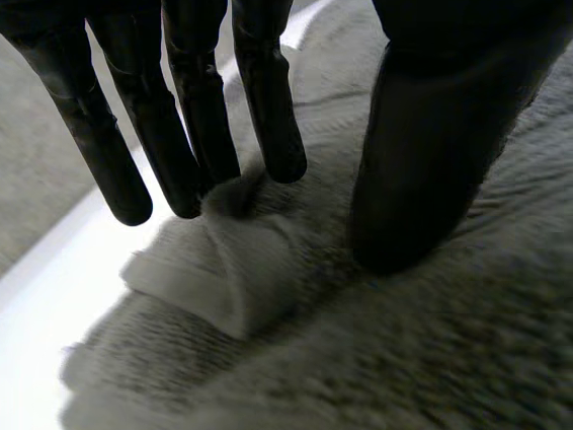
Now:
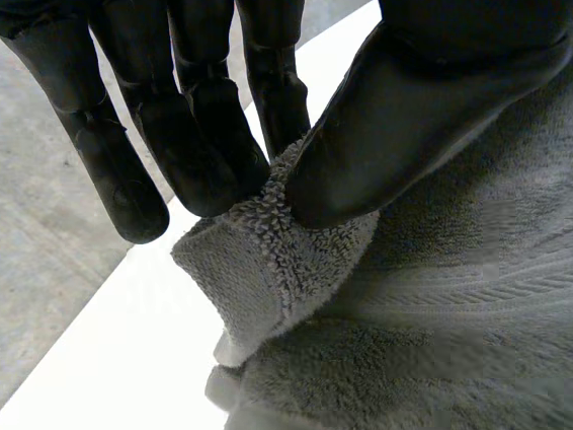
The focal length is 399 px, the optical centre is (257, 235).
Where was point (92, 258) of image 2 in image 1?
[1, 237]
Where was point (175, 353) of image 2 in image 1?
[58, 337]
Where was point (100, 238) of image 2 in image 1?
[14, 216]
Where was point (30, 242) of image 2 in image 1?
out of view
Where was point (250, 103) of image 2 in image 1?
hidden
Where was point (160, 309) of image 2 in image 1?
[57, 291]
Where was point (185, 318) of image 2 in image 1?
[79, 300]
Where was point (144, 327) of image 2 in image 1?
[36, 310]
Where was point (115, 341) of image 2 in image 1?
[4, 327]
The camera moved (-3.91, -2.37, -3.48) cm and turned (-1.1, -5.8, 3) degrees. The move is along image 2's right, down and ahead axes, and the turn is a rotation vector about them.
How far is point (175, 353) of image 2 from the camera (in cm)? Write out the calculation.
Same point in image 1: (58, 337)
Lens distortion: small
Corrected for the turn = (58, 337) rotated by (1.1, 5.8, -3) degrees = (112, 333)
Disparity in x = 112 - 175 = -63 px
Pixels from centre = 112 - 257 = -145 px
Depth = (focal length * move right - pixels from centre * move ahead) / disparity = (399 * (-3.91) - (-145) * (-3.48)) / (-63) = (-1560.09 - 504.6) / (-63) = -2064.69 / (-63) = 32.8 cm
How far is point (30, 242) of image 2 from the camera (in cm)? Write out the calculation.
Same point in image 1: out of view, so can't triangulate
Depth by eye ≈ 53.5 cm
